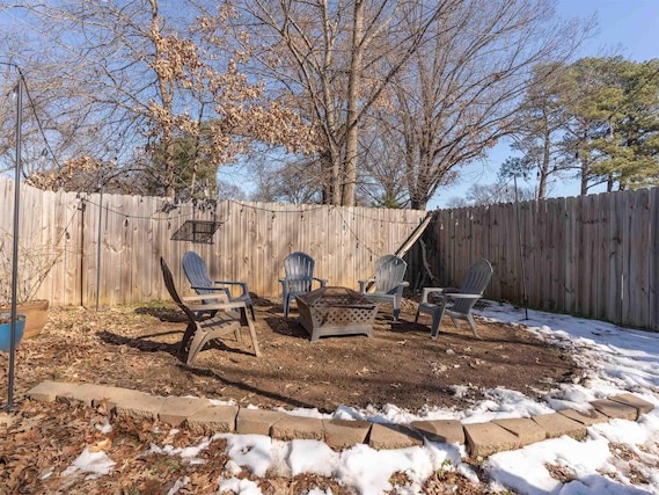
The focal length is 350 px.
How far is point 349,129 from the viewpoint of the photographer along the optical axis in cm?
735

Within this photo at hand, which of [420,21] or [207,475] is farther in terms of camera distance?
[420,21]

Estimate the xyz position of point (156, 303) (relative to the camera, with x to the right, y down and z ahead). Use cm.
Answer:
(-262, 85, 536)

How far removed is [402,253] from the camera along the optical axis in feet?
22.2

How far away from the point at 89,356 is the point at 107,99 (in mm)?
5614

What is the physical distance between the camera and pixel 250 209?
6.07m

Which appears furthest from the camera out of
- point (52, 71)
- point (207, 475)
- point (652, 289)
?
point (52, 71)

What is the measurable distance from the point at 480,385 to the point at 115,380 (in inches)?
104

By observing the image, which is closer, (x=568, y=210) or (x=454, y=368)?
(x=454, y=368)

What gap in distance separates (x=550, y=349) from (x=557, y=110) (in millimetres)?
7978

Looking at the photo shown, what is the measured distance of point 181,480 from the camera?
5.03 feet

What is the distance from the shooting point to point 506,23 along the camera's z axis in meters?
7.53

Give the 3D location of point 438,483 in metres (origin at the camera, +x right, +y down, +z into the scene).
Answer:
(0.48, 1.04, 1.52)

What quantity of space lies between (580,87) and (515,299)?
6.62 m

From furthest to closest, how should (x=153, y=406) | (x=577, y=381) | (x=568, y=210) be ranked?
(x=568, y=210)
(x=577, y=381)
(x=153, y=406)

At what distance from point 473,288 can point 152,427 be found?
3345mm

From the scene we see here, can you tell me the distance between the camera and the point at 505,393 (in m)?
2.37

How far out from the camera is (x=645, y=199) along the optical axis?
397 centimetres

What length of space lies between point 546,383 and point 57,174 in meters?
8.03

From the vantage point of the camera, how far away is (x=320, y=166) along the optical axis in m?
8.41

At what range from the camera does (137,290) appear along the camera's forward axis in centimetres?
534

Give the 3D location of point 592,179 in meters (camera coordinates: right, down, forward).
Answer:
(11.99, -3.11, 15.67)
